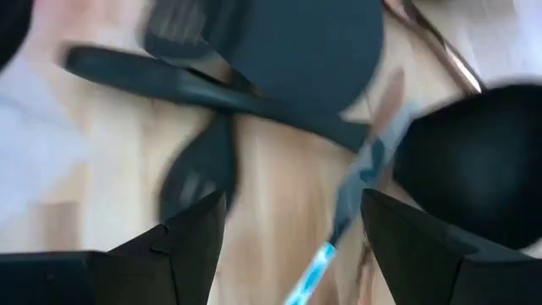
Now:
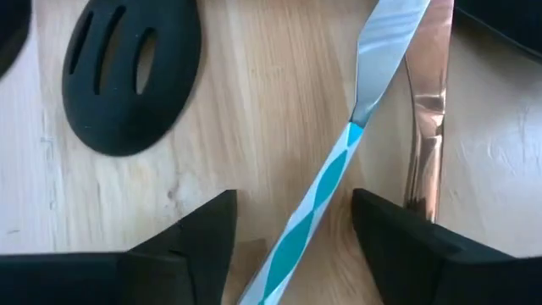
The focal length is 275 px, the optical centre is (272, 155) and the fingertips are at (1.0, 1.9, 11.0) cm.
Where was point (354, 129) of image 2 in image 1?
[329, 247]
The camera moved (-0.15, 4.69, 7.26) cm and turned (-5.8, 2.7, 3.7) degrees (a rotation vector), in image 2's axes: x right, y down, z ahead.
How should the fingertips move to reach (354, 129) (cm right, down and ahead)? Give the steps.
Same point in image 1: (329, 247)
Lens distortion: small
Corrected for the turn = (329, 247) rotated by (5.8, -2.7, -3.7) degrees = (319, 213)
Disparity in y = 213 − 129 = 84 px
Pixels from centre = 213 − 155 = 58 px
Depth = (focal length × move down − pixels from centre × move ahead) / disparity = (275 × 4.69 − 58 × 7.26) / 84 = (1289.75 − 421.08) / 84 = 868.67 / 84 = 10.3 cm
Right of the camera = (x − centre x) × depth / focal length = (354 − 272) × 10.3 / 275 = 3.1 cm
Down from the camera = (y − centre y) × depth / focal length = (129 − 155) × 10.3 / 275 = -1.0 cm
From the fingertips = (right, down, depth) − fingertips = (3.1, -1.0, 10.3) − (1.0, 1.9, 11.0) = (2.1, -2.9, -0.7) cm
Between the fingers? no
